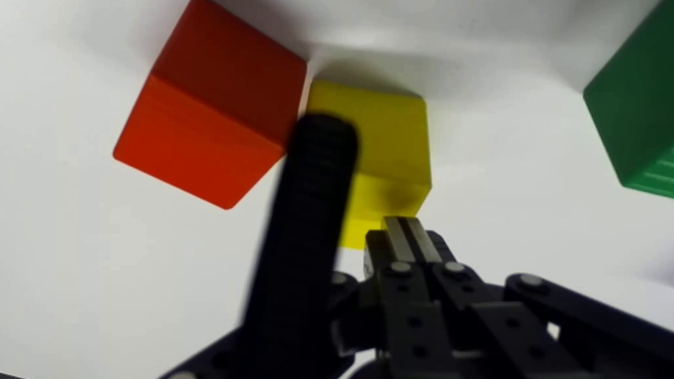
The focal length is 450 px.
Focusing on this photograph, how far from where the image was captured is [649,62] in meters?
0.156

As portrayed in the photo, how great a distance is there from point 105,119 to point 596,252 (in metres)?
0.286

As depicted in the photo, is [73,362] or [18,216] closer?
[18,216]

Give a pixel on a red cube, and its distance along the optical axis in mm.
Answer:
[201,99], 142 mm

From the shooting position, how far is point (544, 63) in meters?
0.179

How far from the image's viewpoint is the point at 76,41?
0.186 m

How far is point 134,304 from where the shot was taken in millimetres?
401

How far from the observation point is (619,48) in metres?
0.173

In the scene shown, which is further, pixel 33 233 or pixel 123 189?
pixel 33 233

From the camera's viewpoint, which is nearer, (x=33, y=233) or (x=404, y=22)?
(x=404, y=22)

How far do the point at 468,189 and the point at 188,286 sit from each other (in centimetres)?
23.8

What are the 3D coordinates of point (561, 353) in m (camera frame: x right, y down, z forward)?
(0.042, 0.031, 0.087)

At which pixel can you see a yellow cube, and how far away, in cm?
[396, 133], 17.9 cm

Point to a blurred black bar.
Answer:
[299, 250]

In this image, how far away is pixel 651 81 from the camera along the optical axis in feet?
0.500

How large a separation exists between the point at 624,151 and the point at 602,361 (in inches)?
3.20

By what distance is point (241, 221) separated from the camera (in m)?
0.281

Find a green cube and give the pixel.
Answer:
(667, 87)

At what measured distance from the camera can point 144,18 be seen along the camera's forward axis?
0.175 meters

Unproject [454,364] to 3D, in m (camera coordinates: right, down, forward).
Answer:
(0.021, 0.032, 0.083)

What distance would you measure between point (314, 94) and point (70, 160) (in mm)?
156
